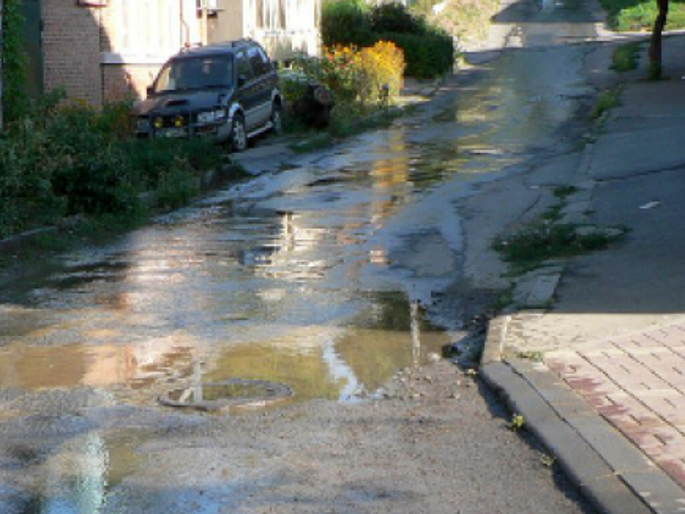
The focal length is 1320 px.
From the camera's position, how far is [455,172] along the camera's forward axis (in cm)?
1975

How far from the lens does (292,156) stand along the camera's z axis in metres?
23.5

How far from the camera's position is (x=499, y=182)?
718 inches

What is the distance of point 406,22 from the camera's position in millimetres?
45042

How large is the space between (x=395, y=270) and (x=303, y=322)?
7.74ft

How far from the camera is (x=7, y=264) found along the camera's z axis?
495 inches

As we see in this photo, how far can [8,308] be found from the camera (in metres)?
10.4

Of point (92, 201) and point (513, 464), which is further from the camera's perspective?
point (92, 201)

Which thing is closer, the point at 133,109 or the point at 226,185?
the point at 226,185

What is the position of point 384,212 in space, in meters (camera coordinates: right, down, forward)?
(0.49, -0.54, 15.74)

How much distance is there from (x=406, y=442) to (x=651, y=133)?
15.2 metres

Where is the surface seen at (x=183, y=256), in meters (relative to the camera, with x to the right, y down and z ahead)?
(-1.56, -0.01, 12.95)

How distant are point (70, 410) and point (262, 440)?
1267mm

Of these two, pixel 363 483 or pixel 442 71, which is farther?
pixel 442 71

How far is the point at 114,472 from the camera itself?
612cm

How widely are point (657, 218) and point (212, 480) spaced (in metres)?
7.97

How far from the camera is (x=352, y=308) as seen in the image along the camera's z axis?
399 inches

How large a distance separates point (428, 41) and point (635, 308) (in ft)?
115

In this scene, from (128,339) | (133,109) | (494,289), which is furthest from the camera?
(133,109)

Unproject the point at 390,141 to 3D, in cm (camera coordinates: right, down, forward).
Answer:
(94, -227, 2592)

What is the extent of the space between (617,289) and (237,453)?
431cm

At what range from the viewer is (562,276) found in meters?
10.4

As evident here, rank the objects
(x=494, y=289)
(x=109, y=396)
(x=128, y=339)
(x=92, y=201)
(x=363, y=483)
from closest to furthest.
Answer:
(x=363, y=483) → (x=109, y=396) → (x=128, y=339) → (x=494, y=289) → (x=92, y=201)
